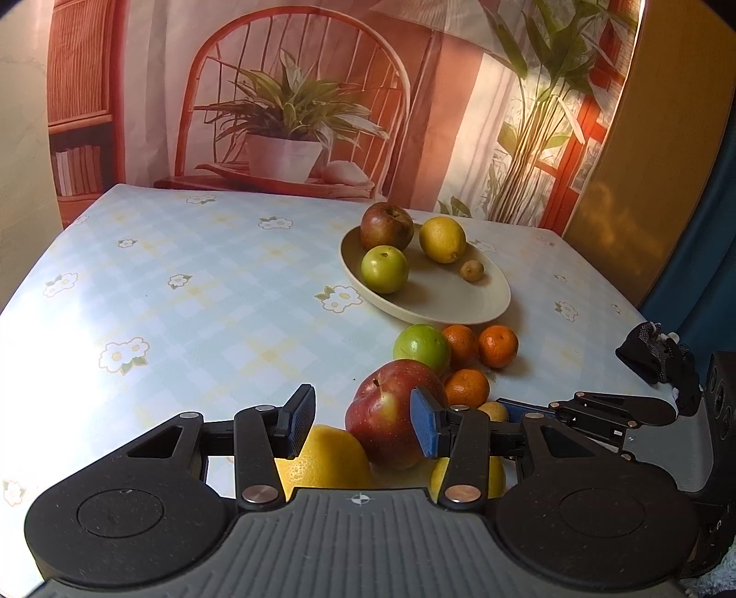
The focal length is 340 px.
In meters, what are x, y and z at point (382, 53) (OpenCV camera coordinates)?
(0.036, -0.435, 0.465)

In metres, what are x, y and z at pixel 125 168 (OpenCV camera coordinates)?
(-0.448, -0.271, 0.502)

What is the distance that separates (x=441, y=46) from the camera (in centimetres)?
46.3

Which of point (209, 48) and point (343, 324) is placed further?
point (209, 48)

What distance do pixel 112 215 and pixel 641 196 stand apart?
108.3 cm

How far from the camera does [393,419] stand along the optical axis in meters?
0.18

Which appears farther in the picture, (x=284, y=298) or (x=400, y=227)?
(x=400, y=227)

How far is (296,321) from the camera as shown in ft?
0.97

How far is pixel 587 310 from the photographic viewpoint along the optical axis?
0.42m

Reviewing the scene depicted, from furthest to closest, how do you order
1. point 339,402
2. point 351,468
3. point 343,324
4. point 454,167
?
point 454,167 → point 343,324 → point 339,402 → point 351,468

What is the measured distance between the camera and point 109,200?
15.95 inches

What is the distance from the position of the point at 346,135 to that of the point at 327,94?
8.7 cm

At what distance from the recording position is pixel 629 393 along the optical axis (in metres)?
0.30

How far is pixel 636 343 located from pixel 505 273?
216 millimetres

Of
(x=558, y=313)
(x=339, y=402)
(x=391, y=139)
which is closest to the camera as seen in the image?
(x=339, y=402)

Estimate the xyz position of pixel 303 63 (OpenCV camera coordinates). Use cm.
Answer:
(-9.6, -41.0, 45.9)

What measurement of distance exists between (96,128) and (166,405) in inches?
23.04

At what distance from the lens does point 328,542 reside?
0.05 meters

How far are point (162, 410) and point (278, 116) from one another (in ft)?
1.68

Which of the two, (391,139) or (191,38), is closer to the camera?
(191,38)

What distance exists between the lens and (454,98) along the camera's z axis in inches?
21.19

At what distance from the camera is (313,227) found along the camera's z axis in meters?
0.43

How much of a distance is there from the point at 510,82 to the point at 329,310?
1.927 feet
